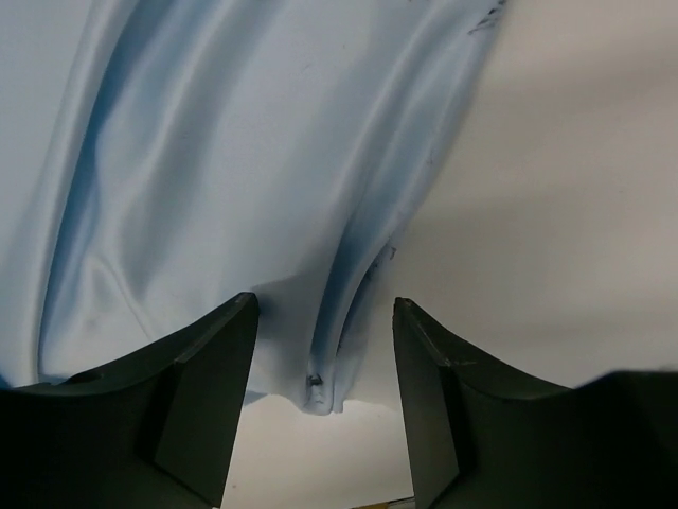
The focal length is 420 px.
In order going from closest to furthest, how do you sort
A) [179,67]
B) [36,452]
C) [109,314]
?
[36,452] → [179,67] → [109,314]

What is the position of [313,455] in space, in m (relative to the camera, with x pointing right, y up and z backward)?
(-0.024, -0.179, -0.377)

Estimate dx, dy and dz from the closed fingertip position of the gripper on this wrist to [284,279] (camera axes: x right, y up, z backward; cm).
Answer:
(-1.5, 0.9, -1.2)

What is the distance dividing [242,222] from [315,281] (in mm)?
36

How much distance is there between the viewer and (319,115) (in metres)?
0.14

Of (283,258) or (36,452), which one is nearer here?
(36,452)

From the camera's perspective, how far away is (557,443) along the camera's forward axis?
0.04 metres

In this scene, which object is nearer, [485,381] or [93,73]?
[485,381]

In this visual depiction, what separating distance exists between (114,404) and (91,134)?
135mm

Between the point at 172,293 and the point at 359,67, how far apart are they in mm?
113

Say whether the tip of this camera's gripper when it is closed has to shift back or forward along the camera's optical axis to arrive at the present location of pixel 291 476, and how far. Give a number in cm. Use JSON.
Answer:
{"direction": "forward", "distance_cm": 23.3}

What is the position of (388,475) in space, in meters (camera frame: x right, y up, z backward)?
(0.045, -0.196, -0.374)

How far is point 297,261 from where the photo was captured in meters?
0.16

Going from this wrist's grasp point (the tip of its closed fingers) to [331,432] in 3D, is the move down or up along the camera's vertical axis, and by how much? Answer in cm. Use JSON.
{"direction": "down", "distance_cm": 13.9}

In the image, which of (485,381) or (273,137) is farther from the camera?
(273,137)

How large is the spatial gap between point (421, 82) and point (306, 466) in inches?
13.78

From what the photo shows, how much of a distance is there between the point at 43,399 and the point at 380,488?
39.2 cm

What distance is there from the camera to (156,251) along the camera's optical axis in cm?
16.6

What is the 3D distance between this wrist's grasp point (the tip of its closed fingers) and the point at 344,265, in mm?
24

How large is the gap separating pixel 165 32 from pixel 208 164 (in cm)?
4.5

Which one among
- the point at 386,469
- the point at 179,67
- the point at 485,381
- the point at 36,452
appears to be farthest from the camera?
the point at 386,469

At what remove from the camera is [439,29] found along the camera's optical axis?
0.442 feet

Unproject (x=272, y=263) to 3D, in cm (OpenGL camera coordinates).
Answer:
(-2.5, -0.2, -16.0)

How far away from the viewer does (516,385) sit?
0.07 metres

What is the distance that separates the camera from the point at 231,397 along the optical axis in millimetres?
116

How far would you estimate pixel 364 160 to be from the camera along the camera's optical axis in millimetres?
149

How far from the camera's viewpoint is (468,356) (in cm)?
9.0
